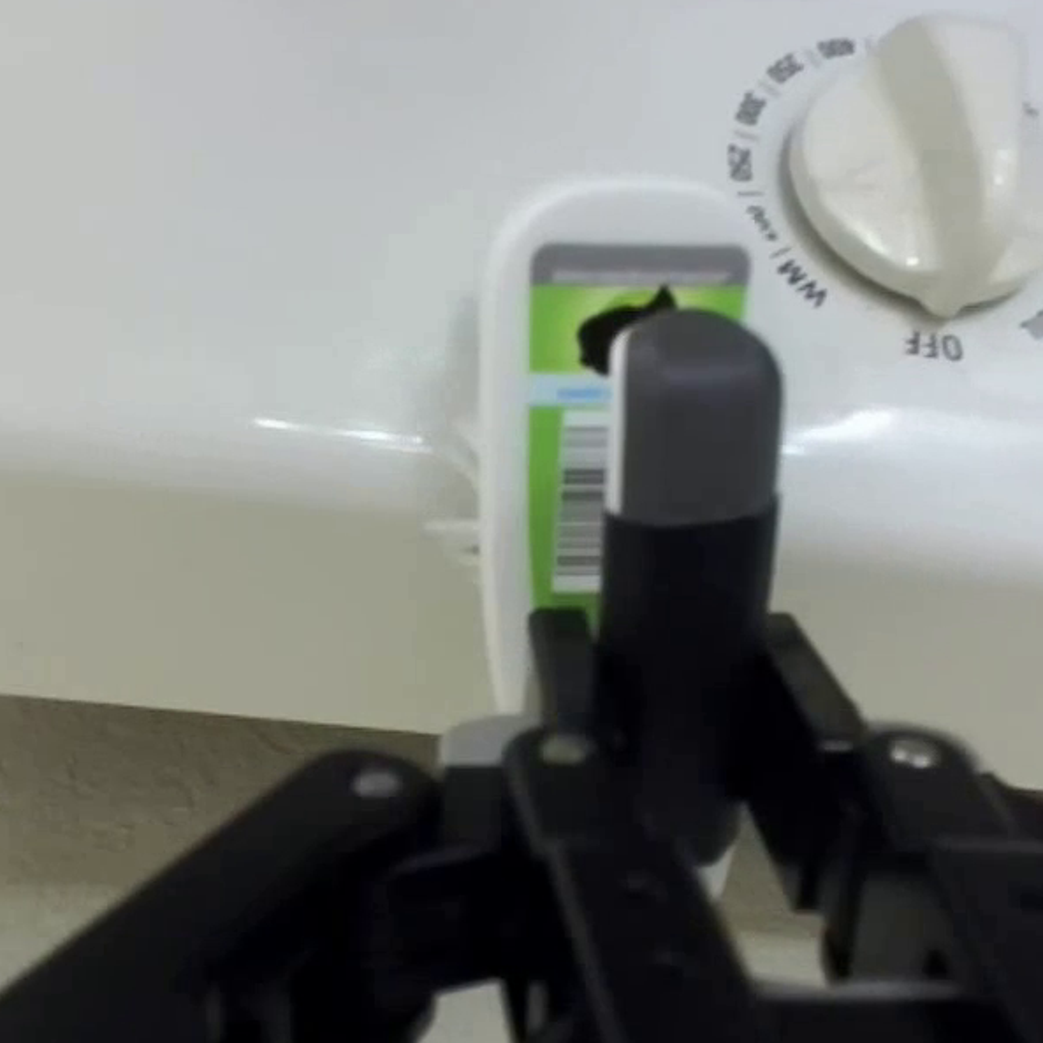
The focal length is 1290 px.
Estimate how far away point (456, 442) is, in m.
0.20
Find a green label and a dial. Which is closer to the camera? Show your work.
Green label: pixel (600, 287), depth ~ 16.5 cm
Dial: pixel (920, 159), depth ~ 21.7 cm
Comparison: 16.5 < 21.7
Answer: green label
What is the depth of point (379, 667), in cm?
23.4
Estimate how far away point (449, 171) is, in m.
0.22
